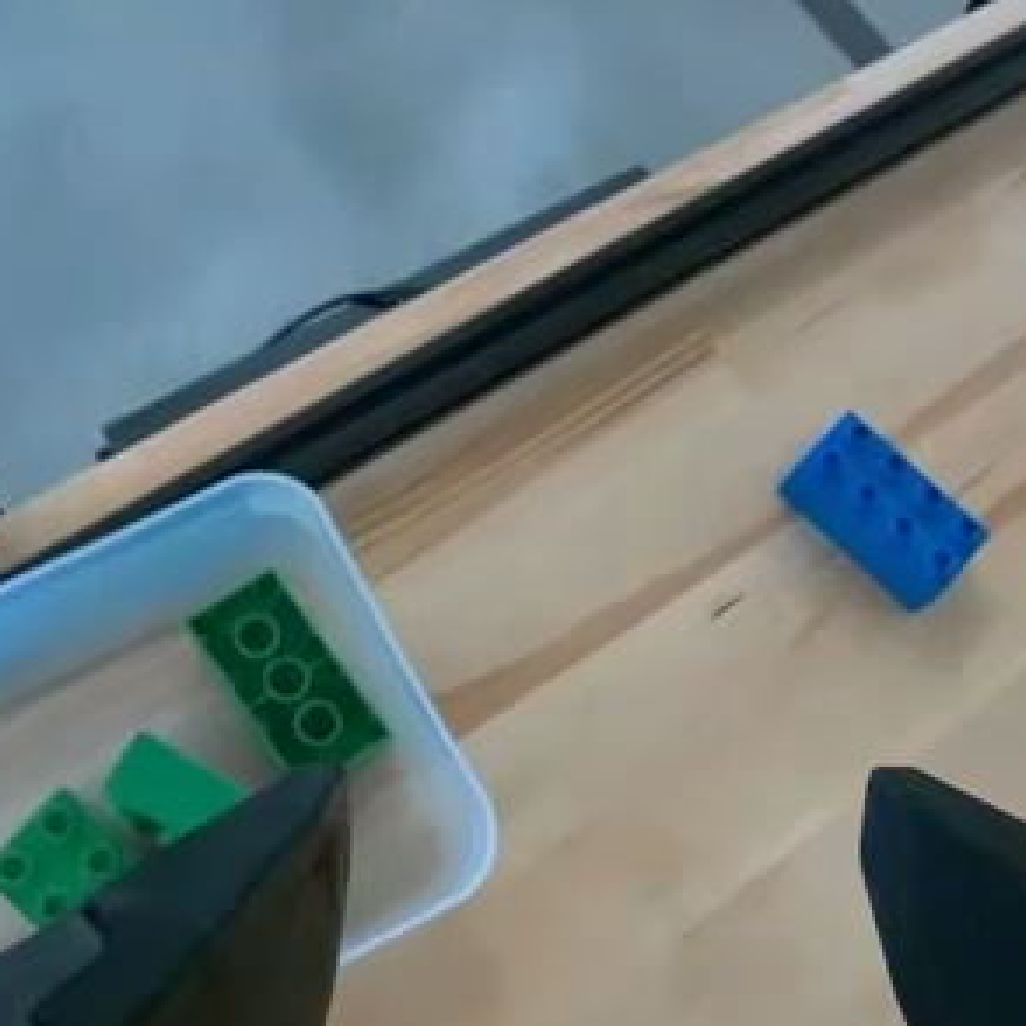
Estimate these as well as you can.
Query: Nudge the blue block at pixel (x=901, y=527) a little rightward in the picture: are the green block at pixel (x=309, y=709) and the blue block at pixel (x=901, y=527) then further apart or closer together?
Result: Further apart
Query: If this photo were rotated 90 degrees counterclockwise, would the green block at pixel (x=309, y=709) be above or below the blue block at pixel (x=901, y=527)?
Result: Below
